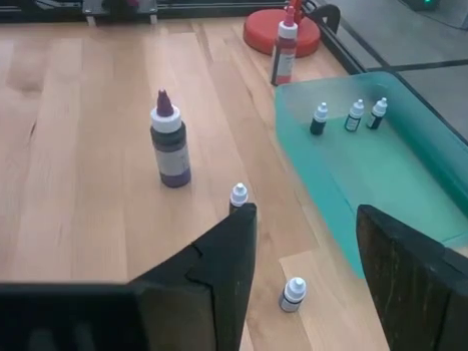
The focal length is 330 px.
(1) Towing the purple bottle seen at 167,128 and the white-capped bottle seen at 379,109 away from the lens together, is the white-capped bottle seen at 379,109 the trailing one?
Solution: No.
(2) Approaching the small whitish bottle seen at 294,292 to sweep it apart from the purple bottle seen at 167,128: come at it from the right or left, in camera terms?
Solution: Left.
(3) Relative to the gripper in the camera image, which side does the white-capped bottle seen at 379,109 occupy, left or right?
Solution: Right.
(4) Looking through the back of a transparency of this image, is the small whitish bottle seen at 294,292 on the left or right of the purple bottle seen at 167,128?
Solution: Left.
